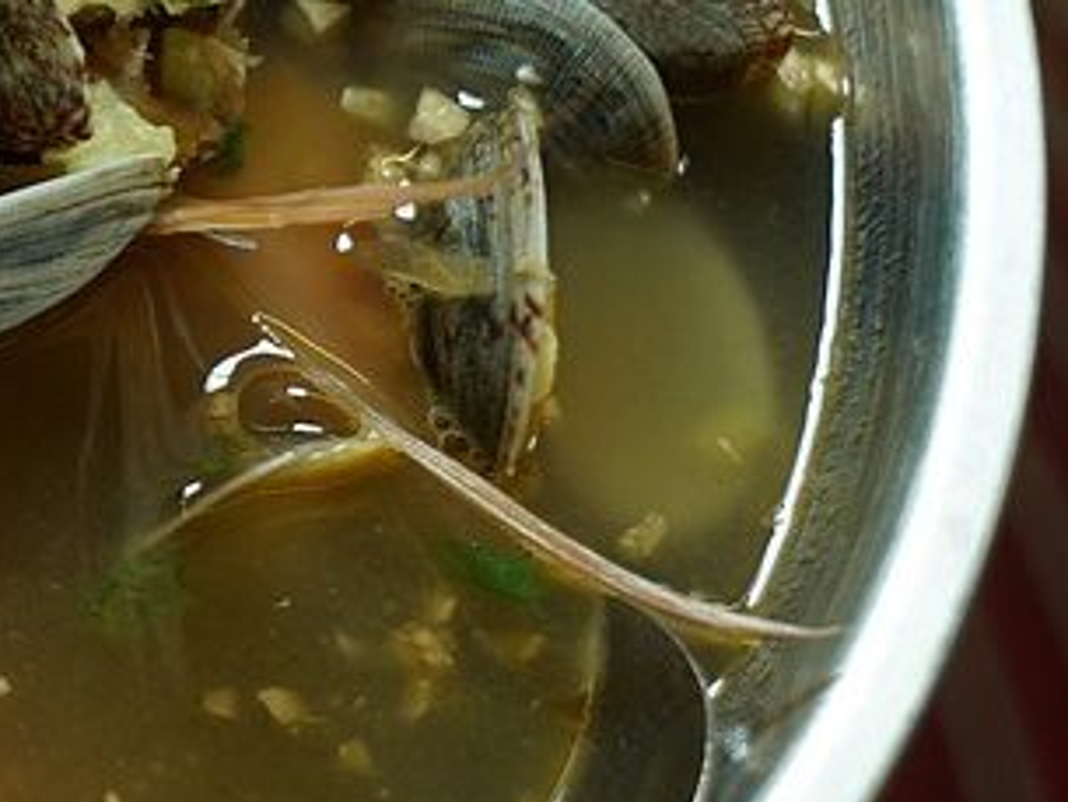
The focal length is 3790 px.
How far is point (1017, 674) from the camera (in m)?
0.47
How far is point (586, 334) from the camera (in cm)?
38.5
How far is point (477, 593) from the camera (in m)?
0.38
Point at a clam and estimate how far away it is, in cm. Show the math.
Location: (484, 292)
Edge pixels: (481, 467), (516, 89)
Span in the image = √((516 − 481)² + (467 − 89)²) = 380 px
True span ≈ 3.7 cm
Depth = focal length × true span / span in the image = 3790 × 3.7 / 380 = 36.9 cm
